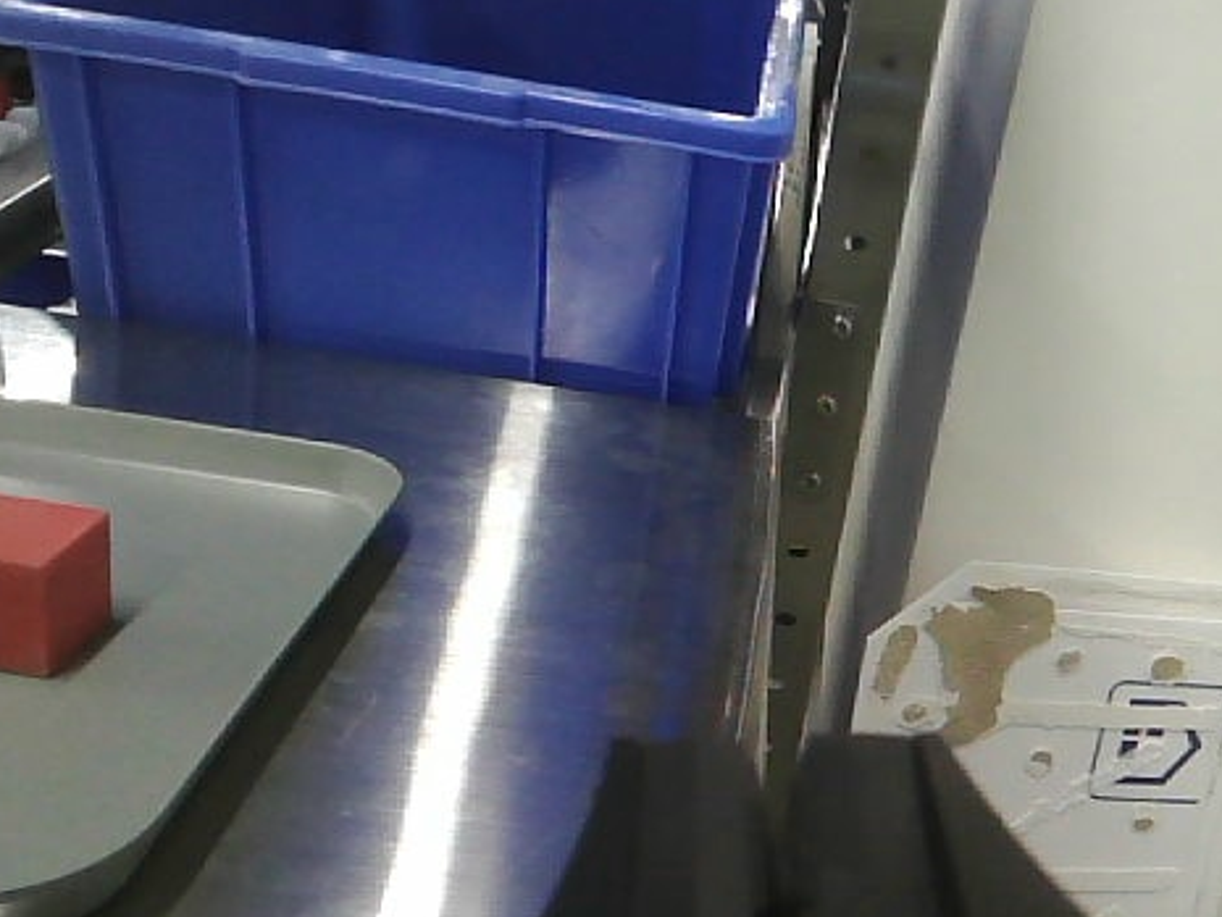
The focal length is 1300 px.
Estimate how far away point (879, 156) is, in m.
0.700
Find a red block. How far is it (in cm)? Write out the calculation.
Pixel: (22, 581)
Endpoints: (23, 497), (23, 673)
Span in the image = 673 − 497 = 176 px
True span ≈ 4.9 cm
Depth = focal length × true span ÷ span in the image = 1300 × 4.9 ÷ 176 = 36.2 cm
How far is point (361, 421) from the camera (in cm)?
54.7
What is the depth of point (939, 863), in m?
0.094
